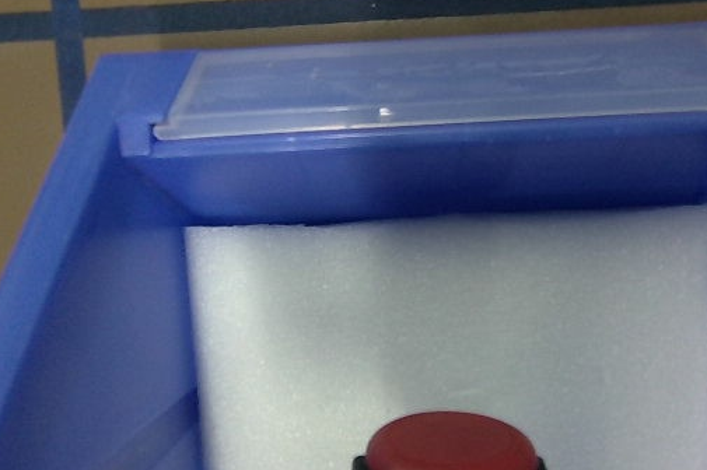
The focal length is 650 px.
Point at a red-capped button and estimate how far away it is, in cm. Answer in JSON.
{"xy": [445, 460], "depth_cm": 13.3}
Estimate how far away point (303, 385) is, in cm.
20.8
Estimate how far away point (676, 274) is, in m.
0.204
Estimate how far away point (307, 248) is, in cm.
20.3
